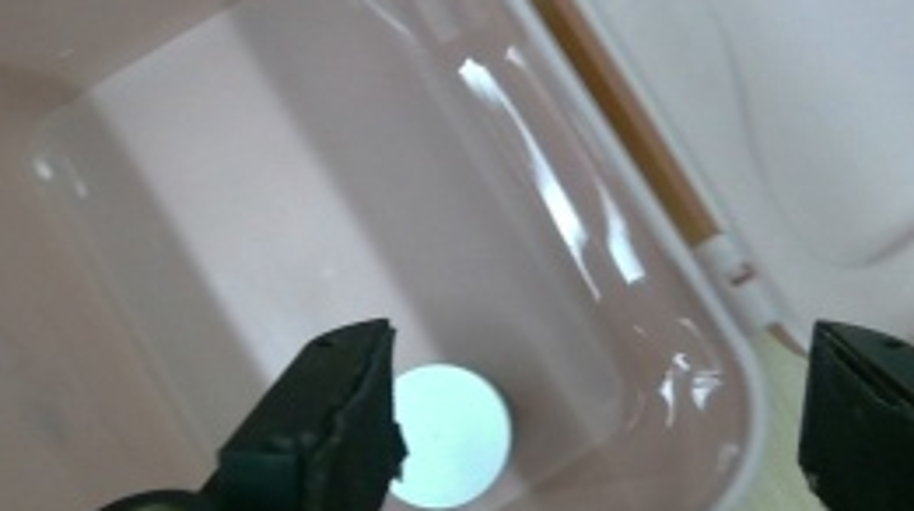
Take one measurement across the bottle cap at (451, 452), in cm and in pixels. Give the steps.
Actual span ≈ 3.8 cm
Edges: (448, 510), (457, 370)
Span in pixels = √((457 - 448)² + (510 - 370)²) = 140 px
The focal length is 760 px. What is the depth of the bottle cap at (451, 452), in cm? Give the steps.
Depth = focal length · actual span / span in pixels = 760 · 3.8 / 140 = 20.6 cm
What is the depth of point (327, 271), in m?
0.269
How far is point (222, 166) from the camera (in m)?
0.269
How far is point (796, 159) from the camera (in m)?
0.179
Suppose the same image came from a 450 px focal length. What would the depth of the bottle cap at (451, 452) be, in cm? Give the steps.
Depth = focal length · actual span / span in pixels = 450 · 3.8 / 140 = 12.2 cm
